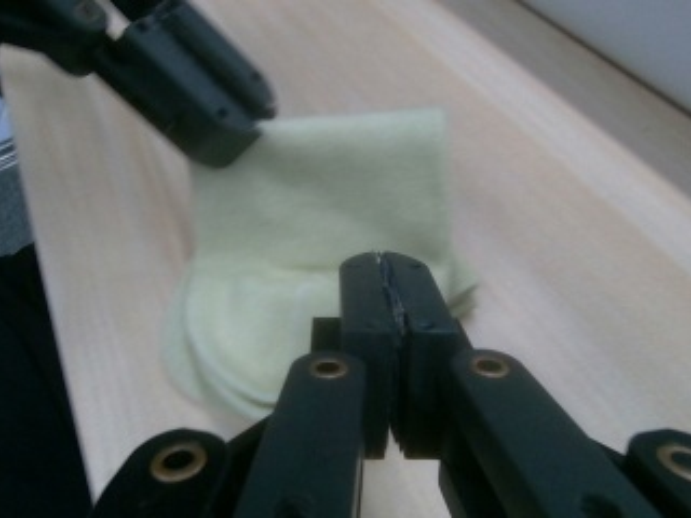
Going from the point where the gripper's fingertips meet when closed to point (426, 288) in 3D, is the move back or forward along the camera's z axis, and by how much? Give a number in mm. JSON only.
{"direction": "back", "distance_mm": 28}

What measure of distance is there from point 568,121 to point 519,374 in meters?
0.16

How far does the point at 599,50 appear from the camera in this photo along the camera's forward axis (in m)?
0.21

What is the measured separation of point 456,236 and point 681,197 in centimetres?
8.2

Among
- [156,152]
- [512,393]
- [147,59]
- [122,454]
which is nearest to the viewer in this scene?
[512,393]

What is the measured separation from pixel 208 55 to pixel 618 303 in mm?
144

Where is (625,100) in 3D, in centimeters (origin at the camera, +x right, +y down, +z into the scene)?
(11.7, -6.7, 19.8)

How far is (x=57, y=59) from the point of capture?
0.358ft

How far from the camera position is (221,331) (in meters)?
0.14

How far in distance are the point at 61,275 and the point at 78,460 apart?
10.9 cm

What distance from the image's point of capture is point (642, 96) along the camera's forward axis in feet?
0.65

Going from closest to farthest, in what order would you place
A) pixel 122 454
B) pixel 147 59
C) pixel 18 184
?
1. pixel 147 59
2. pixel 122 454
3. pixel 18 184

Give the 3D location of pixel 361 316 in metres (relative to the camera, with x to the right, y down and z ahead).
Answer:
(0.003, 0.009, 0.077)

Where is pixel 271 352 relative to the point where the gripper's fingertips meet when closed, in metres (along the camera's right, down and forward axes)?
(-0.027, 0.019, 0.015)

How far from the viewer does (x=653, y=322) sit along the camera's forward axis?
14.7 centimetres

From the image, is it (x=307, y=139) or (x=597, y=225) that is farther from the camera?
(x=597, y=225)

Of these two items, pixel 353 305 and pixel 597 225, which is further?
pixel 597 225

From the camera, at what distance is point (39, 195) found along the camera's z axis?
194 millimetres

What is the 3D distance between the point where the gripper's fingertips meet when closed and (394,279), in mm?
25

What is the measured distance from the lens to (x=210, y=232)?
0.492ft

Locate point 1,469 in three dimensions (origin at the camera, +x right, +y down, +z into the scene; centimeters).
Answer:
(-16.5, 10.1, 22.0)

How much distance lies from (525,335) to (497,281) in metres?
0.02

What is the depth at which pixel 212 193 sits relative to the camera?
5.68 inches

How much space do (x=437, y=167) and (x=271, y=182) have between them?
0.05 meters

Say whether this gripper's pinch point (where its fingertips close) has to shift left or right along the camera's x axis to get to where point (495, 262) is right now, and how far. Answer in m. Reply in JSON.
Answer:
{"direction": "right", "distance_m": 0.045}

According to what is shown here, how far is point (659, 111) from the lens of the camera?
7.59 inches

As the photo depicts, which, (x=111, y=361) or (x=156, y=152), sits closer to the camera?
(x=111, y=361)
